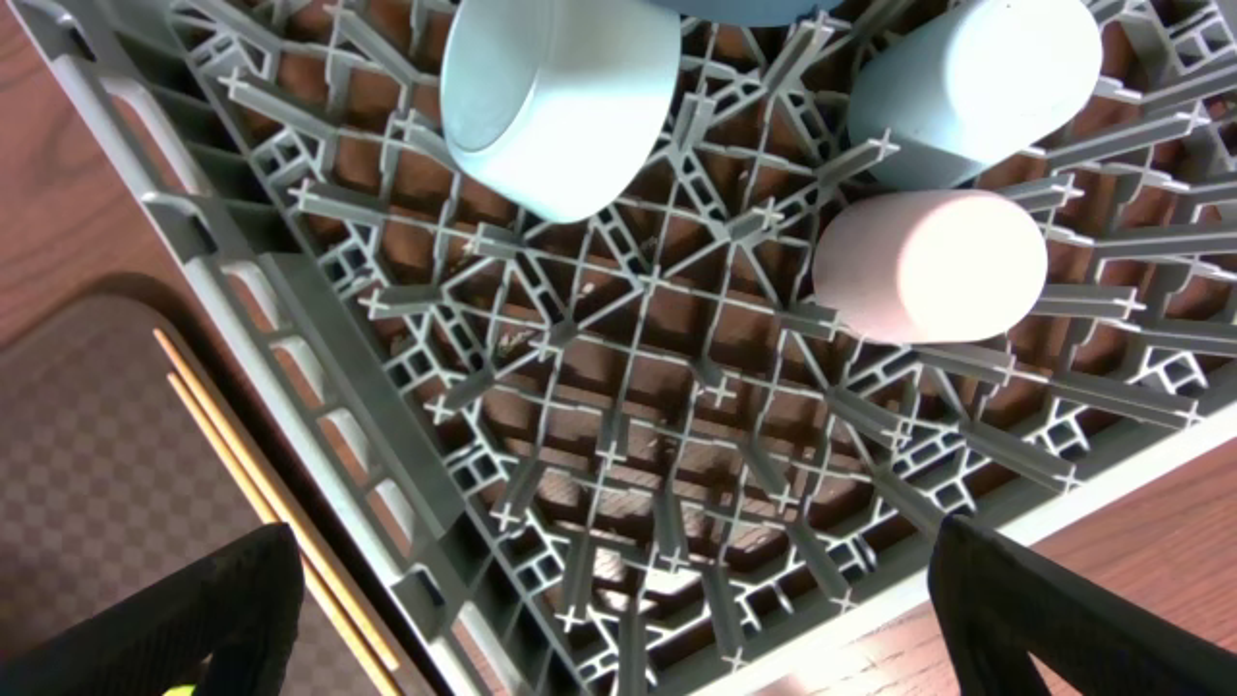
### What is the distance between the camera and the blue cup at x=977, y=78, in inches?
9.2 in

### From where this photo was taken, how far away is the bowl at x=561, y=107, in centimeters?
22.9 cm

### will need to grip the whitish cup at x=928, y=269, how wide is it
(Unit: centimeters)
6.0 cm

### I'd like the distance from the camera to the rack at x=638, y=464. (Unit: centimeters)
35.6 cm

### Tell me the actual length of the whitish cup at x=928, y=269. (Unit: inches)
4.0 in

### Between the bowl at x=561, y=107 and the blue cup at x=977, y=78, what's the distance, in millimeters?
156 mm

